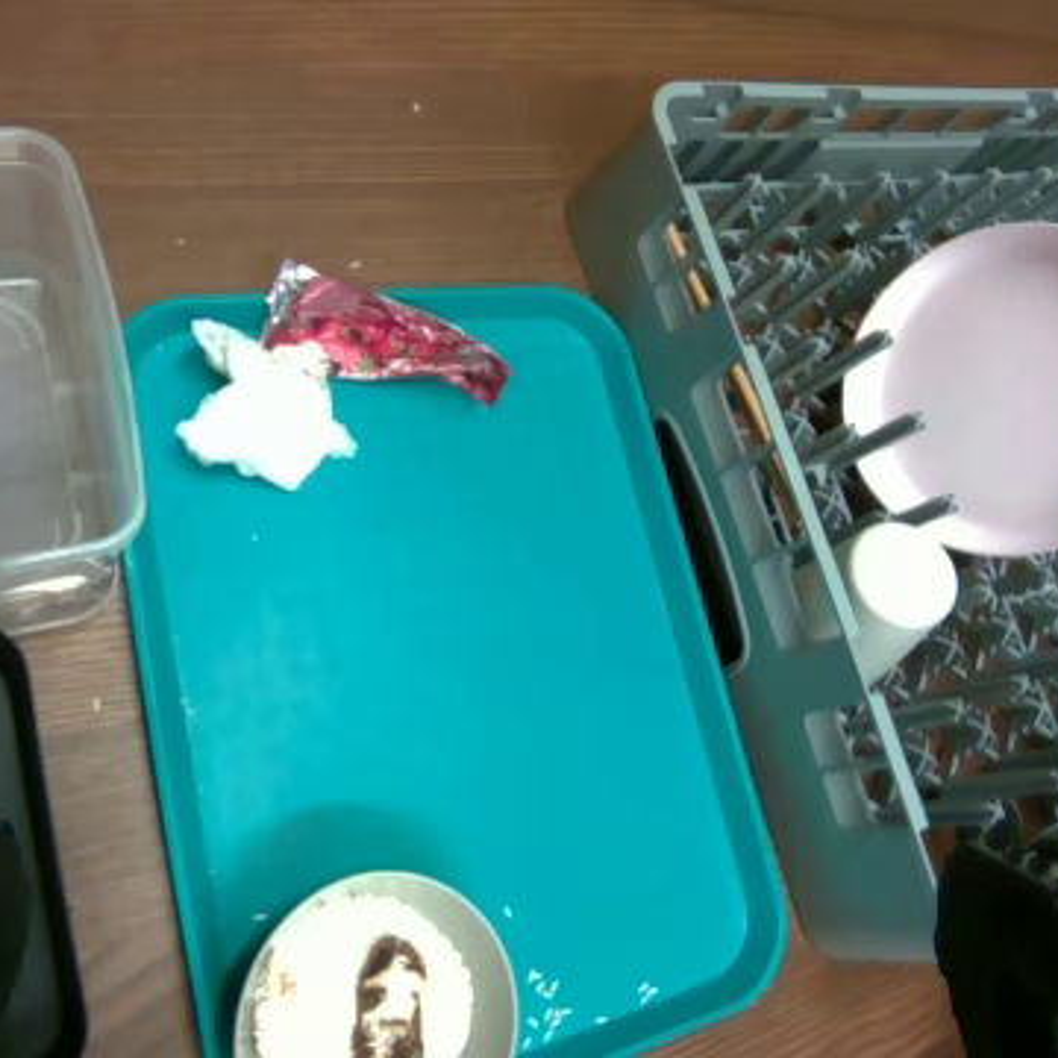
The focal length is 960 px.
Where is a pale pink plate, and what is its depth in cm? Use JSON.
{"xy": [1035, 362], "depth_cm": 54.0}
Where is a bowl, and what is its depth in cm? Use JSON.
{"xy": [415, 891], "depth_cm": 43.6}
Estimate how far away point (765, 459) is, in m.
0.507
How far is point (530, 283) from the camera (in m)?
0.591
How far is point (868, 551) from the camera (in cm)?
48.1
